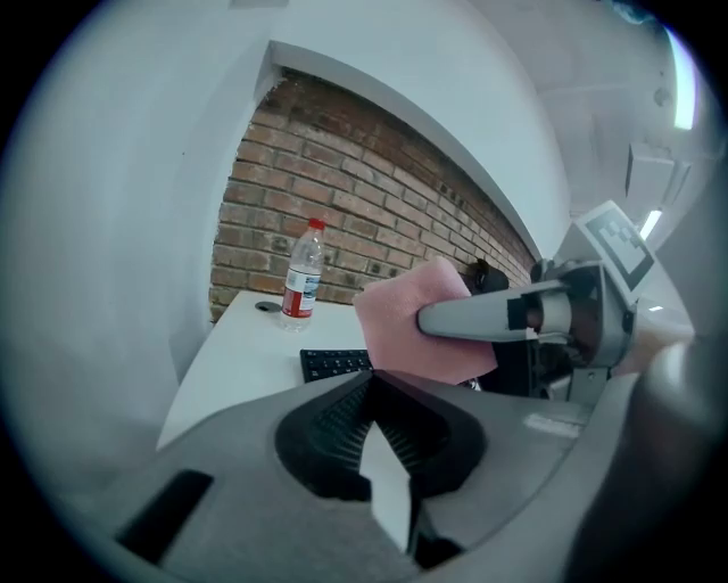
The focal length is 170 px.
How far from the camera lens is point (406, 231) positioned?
628 mm

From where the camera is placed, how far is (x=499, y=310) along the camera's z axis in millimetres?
91

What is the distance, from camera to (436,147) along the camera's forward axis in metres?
0.55

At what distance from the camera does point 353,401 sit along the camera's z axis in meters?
0.08

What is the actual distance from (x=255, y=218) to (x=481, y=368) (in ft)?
1.85

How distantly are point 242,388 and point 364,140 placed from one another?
69.8cm

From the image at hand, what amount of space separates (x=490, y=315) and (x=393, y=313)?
78 mm

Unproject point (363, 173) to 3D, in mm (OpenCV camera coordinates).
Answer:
(-19, -379, 498)

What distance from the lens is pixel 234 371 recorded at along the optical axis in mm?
188

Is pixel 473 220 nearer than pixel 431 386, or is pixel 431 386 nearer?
pixel 431 386

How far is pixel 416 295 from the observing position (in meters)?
0.14

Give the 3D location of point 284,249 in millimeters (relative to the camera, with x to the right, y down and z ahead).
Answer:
(-246, -117, 467)

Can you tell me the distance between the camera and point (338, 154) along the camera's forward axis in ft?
1.47

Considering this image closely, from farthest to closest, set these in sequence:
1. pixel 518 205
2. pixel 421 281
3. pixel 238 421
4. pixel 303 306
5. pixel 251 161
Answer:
1. pixel 518 205
2. pixel 251 161
3. pixel 303 306
4. pixel 421 281
5. pixel 238 421

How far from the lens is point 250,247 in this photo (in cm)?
42.3

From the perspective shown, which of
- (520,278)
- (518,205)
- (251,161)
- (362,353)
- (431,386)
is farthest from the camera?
(520,278)

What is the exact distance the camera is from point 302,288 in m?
0.31

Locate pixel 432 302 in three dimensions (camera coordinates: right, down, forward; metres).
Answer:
(0.054, 0.010, 0.140)

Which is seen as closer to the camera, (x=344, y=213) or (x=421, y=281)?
(x=421, y=281)

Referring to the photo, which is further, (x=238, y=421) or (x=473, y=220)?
(x=473, y=220)

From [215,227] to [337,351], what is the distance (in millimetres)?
466

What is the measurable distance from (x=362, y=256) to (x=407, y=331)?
0.46 meters

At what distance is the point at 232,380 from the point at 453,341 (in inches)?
10.24
